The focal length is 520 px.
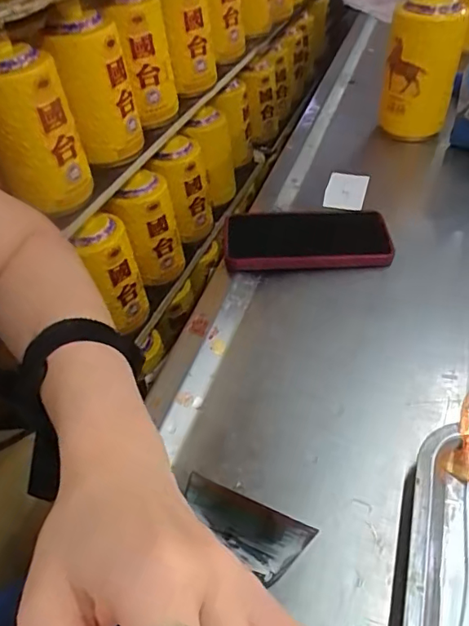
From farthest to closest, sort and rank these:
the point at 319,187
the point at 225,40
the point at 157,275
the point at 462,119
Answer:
1. the point at 319,187
2. the point at 225,40
3. the point at 157,275
4. the point at 462,119

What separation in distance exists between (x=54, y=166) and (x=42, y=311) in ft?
0.83

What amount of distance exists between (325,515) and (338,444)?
52 mm

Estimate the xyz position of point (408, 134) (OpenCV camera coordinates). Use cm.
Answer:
(23.1, -23.7, 67.3)

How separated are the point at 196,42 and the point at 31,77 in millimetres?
313

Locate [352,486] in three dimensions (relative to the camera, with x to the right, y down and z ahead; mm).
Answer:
(79, 115, 346)

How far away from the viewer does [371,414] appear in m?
0.38

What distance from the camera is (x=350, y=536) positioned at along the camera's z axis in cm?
32.5

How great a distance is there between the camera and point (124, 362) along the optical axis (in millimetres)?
303

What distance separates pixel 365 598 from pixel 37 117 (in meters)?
0.48

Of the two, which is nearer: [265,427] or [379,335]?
[265,427]

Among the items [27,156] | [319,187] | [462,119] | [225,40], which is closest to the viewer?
[27,156]

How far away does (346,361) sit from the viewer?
41.3 centimetres

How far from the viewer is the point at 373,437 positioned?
0.37 m

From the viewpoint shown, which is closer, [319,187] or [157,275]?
[157,275]

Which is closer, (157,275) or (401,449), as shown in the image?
(401,449)

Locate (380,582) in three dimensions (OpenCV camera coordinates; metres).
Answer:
(0.086, 0.158, 0.306)

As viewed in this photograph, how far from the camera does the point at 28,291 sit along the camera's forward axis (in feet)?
1.10

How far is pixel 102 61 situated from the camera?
55.4 cm

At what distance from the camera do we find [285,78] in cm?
110.1

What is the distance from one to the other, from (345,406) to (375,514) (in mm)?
81

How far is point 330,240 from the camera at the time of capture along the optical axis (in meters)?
0.55

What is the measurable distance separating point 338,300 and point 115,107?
0.35 metres
